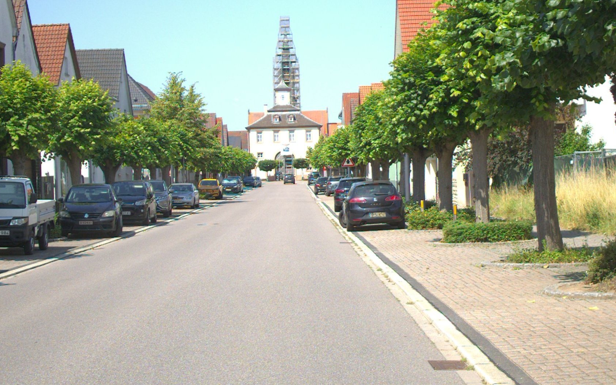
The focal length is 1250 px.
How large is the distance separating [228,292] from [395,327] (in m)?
4.31

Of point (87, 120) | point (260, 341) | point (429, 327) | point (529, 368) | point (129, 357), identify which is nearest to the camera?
point (529, 368)

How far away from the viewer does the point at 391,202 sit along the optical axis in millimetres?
36314

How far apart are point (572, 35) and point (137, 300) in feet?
20.8

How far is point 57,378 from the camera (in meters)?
9.66

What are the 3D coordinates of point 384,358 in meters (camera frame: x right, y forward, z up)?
(0.66, 10.74, -1.42)

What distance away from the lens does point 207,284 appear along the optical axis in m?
18.4

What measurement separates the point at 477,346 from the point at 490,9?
8020mm

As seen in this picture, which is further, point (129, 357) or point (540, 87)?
point (540, 87)

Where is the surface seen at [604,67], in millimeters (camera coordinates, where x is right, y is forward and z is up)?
(3519, 14820, 1473)

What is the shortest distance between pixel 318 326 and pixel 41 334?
2.87 m

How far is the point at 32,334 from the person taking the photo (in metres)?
12.8

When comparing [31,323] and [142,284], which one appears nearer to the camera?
[31,323]

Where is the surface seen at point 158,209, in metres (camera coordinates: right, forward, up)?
(-5.47, 45.71, -0.60)

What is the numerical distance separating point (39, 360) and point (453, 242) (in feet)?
55.3

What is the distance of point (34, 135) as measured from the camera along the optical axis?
34.0 metres

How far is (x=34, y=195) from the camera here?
2877 centimetres

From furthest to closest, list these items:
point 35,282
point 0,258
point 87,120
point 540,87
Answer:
point 87,120
point 0,258
point 35,282
point 540,87

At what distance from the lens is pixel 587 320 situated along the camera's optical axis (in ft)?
41.0

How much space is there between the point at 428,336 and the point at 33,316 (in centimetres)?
505

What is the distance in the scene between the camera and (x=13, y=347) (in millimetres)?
11766

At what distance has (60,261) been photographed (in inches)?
1014
